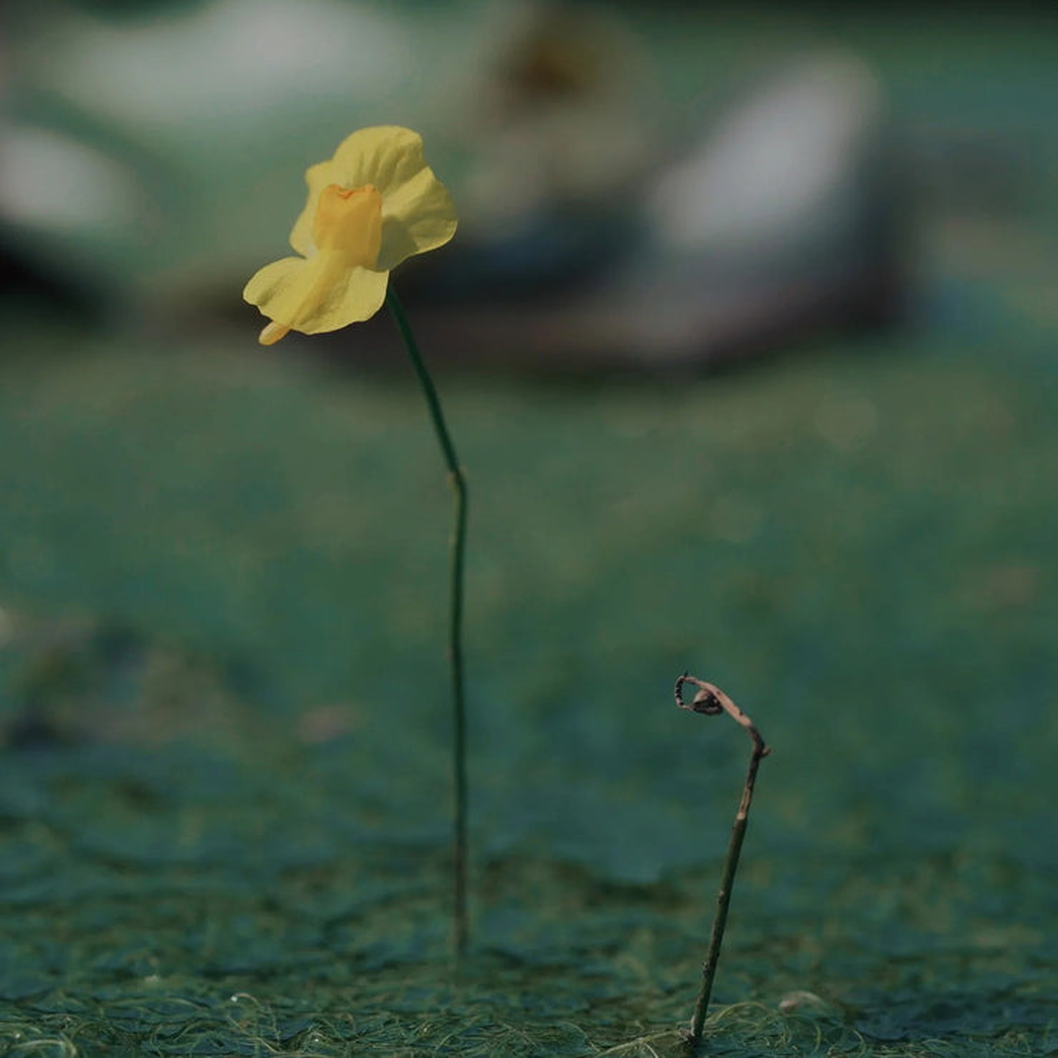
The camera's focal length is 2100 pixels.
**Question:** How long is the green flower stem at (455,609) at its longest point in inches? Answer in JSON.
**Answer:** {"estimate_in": 2}

